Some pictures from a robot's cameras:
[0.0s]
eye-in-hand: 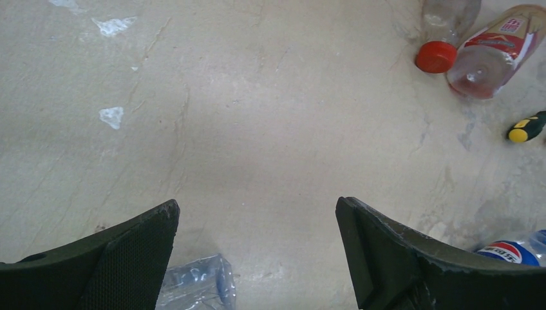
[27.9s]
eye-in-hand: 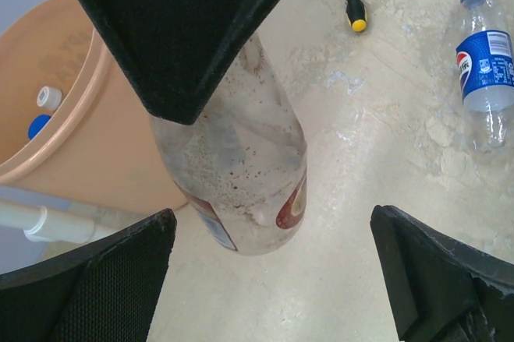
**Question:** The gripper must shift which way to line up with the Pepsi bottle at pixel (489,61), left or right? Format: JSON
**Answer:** {"estimate": "right"}

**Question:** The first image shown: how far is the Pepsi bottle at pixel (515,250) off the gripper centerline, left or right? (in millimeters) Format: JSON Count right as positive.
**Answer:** {"right_mm": 298}

